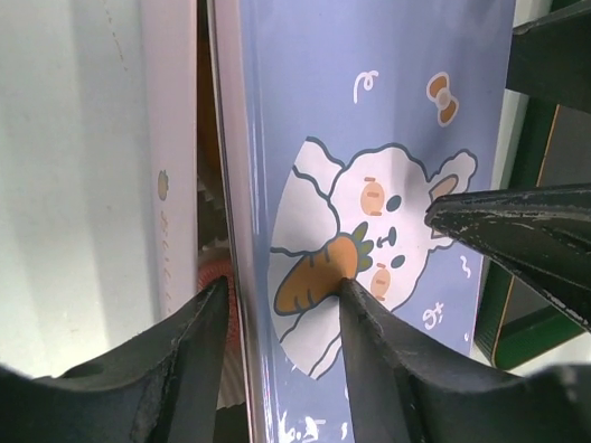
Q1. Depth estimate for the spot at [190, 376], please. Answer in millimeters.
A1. 91 mm

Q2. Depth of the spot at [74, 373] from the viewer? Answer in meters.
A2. 0.071 m

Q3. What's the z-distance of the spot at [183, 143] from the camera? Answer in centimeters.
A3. 12.6 cm

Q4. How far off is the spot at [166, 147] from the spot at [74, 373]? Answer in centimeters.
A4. 8.3 cm

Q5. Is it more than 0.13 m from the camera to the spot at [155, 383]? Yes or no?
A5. no

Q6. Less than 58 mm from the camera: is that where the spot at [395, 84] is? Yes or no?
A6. no

